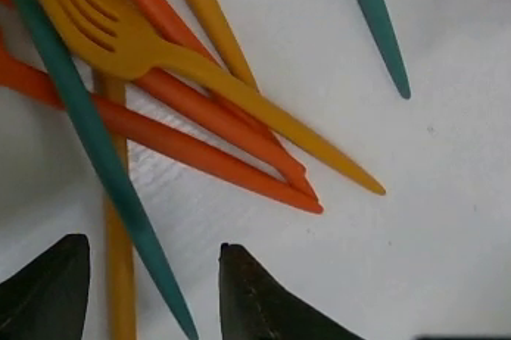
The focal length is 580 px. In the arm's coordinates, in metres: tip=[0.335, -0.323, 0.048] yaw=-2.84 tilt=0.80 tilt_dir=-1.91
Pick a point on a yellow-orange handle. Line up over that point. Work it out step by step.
Yellow-orange handle: at (121, 315)
Spot straight below the gripper: (100, 217)
Error right in the picture ≈ 0.007 m
Error up in the picture ≈ -0.035 m
Picture right, in the arm's axes = (cos(yaw), sin(yaw)) = (cos(-2.84), sin(-2.84)) = (-0.955, -0.297)
Picture up, in the arm's axes = (-sin(yaw), cos(yaw)) = (0.297, -0.955)
Move = error right × picture right + error up × picture up = 0.007 × (-0.955, -0.297) + (-0.035) × (0.297, -0.955) = (-0.017, 0.031) m
Goal = tip + move = (0.335, -0.323) + (-0.017, 0.031) = (0.318, -0.292) m
Length of the move = √((-0.017)² + 0.031²) = 0.035 m
Lined up before moving (within 0.02 m)? 0.035 ≥ 0.02, so no
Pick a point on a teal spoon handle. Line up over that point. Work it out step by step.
Teal spoon handle: at (94, 144)
Spot straight below the gripper: (100, 217)
Error right in the picture ≈ -0.006 m
Error up in the picture ≈ 0.025 m
Picture right, in the arm's axes = (cos(yaw), sin(yaw)) = (cos(-2.84), sin(-2.84)) = (-0.955, -0.297)
Picture up, in the arm's axes = (-sin(yaw), cos(yaw)) = (0.297, -0.955)
Move = error right × picture right + error up × picture up = -0.006 × (-0.955, -0.297) + 0.025 × (0.297, -0.955) = (0.013, -0.022) m
Goal = tip + move = (0.335, -0.323) + (0.013, -0.022) = (0.348, -0.345) m
Length of the move = √(0.013² + (-0.022)²) = 0.026 m
Lined up before moving (within 0.02 m)? 0.026 ≥ 0.02, so no
